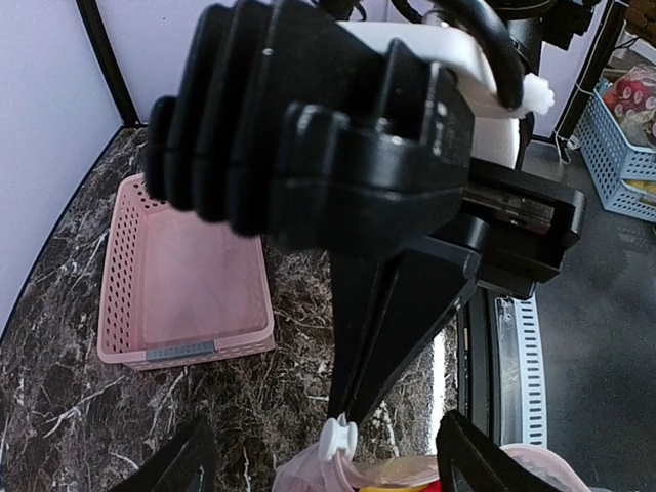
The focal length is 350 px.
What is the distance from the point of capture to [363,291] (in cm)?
10.6

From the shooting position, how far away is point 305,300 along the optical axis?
456mm

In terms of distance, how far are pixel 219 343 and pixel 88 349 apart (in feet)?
0.804

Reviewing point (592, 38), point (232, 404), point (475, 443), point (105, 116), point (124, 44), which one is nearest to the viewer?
point (475, 443)

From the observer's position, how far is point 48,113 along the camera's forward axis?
50.3 cm

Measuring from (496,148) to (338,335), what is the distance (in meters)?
0.076

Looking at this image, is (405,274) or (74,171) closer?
(405,274)

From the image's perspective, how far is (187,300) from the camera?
458mm

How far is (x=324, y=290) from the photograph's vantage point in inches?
18.26

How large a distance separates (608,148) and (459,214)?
671 mm

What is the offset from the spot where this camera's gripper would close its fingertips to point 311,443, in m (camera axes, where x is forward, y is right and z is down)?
(0.261, -0.012, 0.166)

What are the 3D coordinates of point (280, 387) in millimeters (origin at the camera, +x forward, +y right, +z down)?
(392, -46, 166)

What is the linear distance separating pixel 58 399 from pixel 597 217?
94.9 centimetres

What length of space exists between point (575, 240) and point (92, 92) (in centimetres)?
85.3

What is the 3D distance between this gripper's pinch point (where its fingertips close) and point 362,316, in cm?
3.7

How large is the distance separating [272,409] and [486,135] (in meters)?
0.378

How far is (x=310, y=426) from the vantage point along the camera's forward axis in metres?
0.365

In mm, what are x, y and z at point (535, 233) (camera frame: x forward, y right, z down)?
(96, 68, -4)

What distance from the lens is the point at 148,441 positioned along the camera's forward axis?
1.143ft

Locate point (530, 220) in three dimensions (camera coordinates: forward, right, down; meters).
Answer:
(0.090, 0.062, -0.008)

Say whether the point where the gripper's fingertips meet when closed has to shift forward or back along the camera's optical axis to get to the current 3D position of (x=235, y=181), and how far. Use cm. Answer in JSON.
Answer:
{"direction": "back", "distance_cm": 6.0}

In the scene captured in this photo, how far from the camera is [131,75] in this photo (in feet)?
2.168

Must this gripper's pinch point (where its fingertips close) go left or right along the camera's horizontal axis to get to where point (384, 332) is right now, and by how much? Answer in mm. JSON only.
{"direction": "right", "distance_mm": 18}

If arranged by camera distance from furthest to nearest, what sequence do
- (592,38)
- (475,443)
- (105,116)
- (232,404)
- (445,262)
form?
(105,116) → (592,38) → (232,404) → (445,262) → (475,443)

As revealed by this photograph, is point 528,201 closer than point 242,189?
No

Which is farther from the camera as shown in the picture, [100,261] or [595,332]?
[100,261]

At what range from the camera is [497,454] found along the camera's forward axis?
0.208 feet
